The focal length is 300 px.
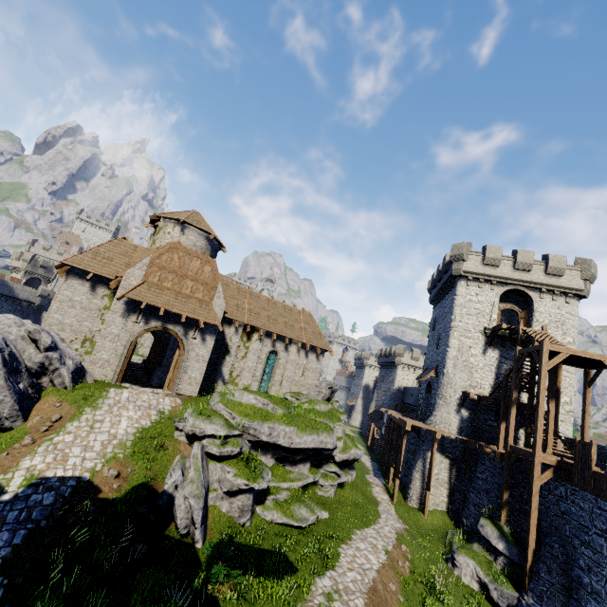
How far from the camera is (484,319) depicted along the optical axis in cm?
2719

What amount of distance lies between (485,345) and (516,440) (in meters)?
7.69

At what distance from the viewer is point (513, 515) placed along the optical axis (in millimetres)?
17234

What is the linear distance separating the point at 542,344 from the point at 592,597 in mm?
10715

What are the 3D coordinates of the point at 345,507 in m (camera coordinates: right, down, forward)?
(2.59, 12.54, 18.62)

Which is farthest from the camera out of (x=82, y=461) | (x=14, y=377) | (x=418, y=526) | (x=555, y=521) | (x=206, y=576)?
(x=418, y=526)

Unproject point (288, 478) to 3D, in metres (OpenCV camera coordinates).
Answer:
(-0.81, 9.67, 16.77)

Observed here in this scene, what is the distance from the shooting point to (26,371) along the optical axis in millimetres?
13617

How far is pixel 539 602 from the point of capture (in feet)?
44.3

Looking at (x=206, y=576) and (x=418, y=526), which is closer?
(x=206, y=576)

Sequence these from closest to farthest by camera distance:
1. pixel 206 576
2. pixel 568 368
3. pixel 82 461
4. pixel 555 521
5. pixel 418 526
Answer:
pixel 206 576
pixel 82 461
pixel 555 521
pixel 418 526
pixel 568 368

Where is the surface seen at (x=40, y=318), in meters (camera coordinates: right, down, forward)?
(-53.01, 2.96, 61.12)

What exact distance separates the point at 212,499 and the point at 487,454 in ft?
60.3

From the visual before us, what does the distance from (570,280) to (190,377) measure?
32016 mm

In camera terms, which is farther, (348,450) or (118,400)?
(348,450)

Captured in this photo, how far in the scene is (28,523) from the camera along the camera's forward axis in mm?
8492

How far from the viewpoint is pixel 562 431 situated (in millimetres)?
23969

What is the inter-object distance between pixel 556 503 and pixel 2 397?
25743 millimetres

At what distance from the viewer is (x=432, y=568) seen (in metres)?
15.2

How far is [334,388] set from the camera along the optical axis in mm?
25656

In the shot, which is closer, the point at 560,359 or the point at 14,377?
the point at 14,377

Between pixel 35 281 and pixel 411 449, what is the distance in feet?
262

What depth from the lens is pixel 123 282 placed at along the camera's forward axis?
17.9 metres
